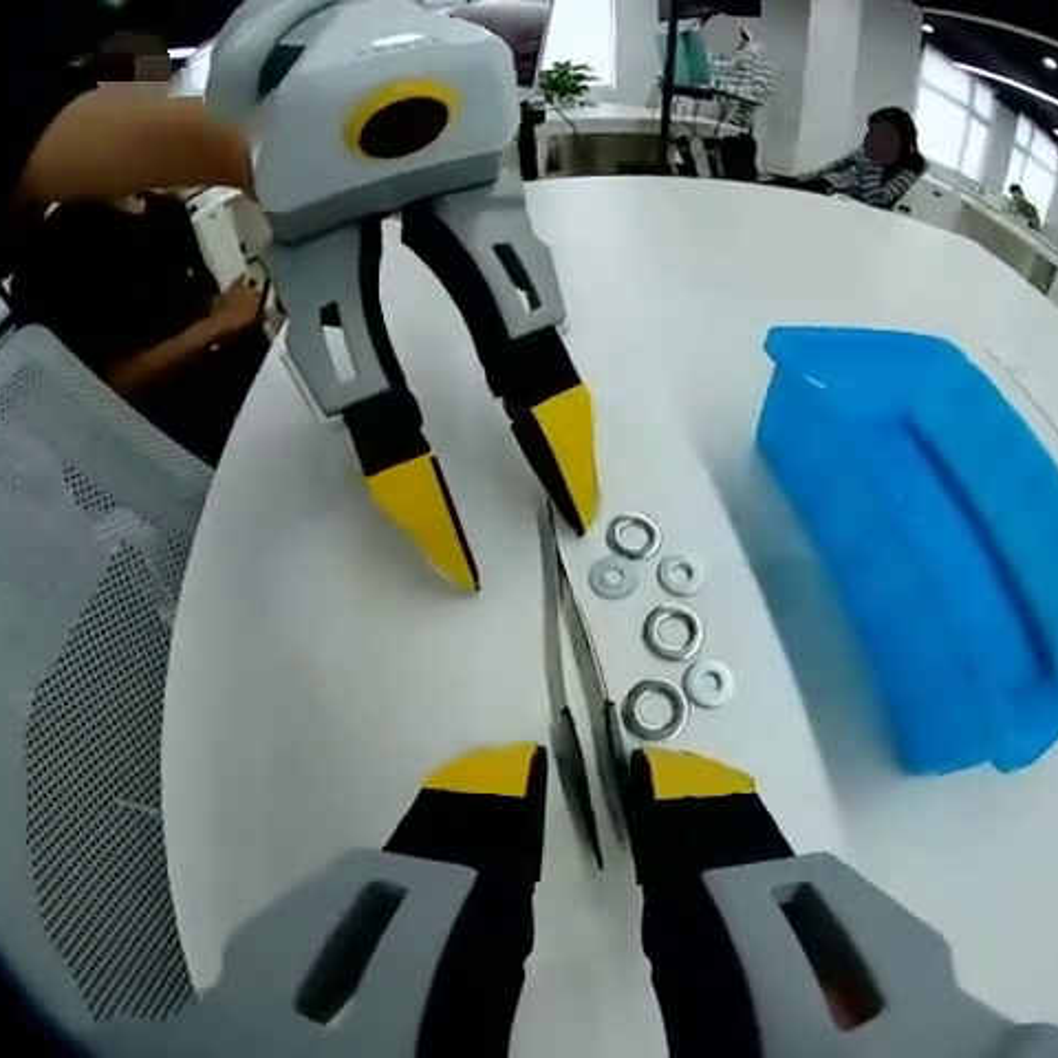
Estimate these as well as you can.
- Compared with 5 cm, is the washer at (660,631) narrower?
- Yep
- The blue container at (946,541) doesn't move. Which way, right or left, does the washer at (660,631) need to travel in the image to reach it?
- Right
